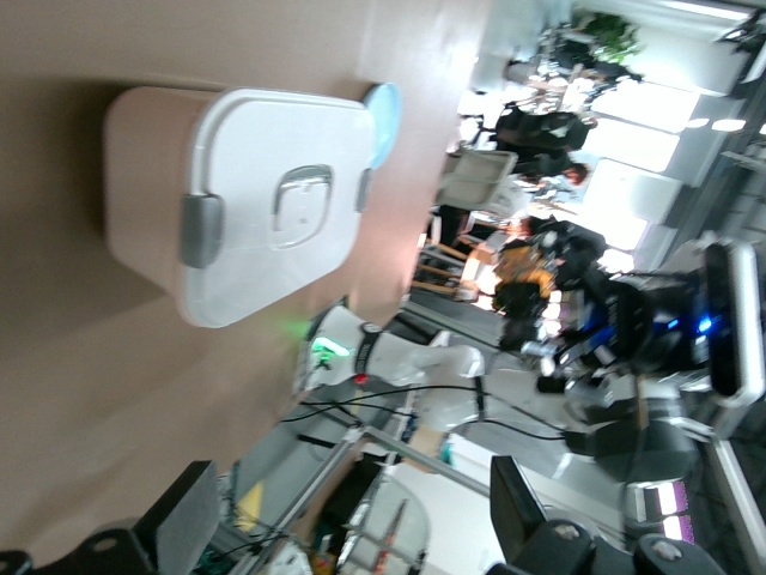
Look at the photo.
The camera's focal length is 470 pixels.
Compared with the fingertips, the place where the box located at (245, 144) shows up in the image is higher.
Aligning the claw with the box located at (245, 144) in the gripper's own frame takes 11.5cm left and 17.1cm up.
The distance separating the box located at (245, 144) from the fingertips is 33.3cm.
